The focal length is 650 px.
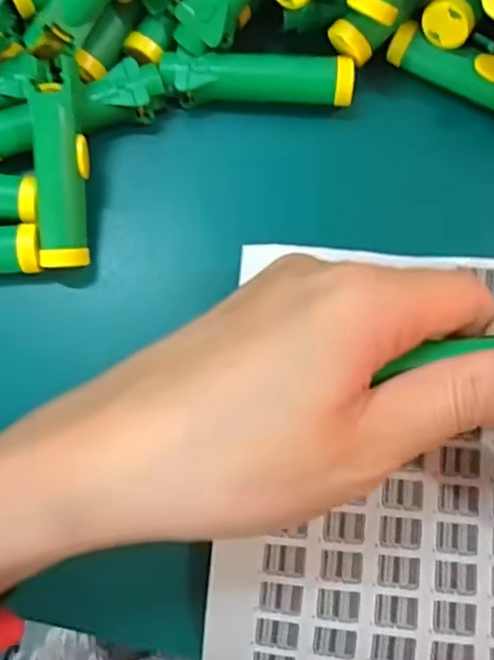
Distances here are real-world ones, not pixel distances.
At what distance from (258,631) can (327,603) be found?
2.6cm

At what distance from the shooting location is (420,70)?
27.1cm

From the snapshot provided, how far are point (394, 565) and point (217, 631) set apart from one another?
0.219 feet

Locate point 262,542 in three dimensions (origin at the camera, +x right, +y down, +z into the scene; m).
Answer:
(0.005, 0.074, 0.238)

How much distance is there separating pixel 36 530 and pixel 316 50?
230mm

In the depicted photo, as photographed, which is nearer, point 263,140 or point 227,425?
point 227,425

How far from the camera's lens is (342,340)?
0.158 meters

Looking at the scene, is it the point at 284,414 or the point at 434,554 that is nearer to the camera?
the point at 284,414

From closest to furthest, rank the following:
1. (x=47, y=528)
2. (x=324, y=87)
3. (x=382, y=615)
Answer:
(x=47, y=528) → (x=382, y=615) → (x=324, y=87)

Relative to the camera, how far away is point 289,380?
15.6 cm

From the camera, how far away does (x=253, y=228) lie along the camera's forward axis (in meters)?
0.303

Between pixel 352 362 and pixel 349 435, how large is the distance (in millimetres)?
17

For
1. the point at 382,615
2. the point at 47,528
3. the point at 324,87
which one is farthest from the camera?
the point at 324,87

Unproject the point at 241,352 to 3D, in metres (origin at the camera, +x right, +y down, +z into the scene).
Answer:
(-0.001, 0.005, 0.159)

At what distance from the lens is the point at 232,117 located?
0.940 ft

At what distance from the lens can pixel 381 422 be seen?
163 mm

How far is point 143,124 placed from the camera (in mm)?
274

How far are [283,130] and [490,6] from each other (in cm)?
9.8

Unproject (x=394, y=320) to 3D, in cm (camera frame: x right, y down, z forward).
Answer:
(3.7, -0.3, 16.5)

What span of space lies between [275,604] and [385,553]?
0.042m

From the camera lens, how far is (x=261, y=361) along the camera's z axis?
15.8 centimetres

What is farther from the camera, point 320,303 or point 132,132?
point 132,132

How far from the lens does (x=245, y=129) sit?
0.289 meters
